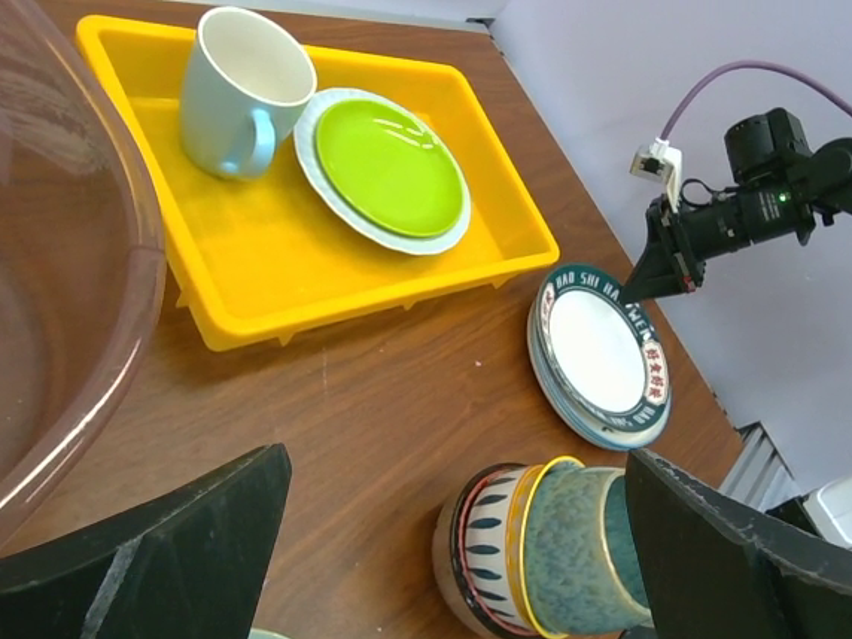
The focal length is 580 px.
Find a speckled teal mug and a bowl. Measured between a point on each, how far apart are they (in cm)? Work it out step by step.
Speckled teal mug: at (584, 577), depth ≈ 34.0 cm
Bowl: at (67, 306), depth ≈ 36.3 cm
Difference across the image ≈ 36.1 cm
Depth difference = 36.3 - 34.0 = 2.3 cm
Straight-line distance = √(difference across the image² + depth difference²) = √(36.1² + 2.3²) = 36.2 cm
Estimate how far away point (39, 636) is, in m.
0.07
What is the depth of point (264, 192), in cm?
48.5
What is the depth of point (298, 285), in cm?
46.9
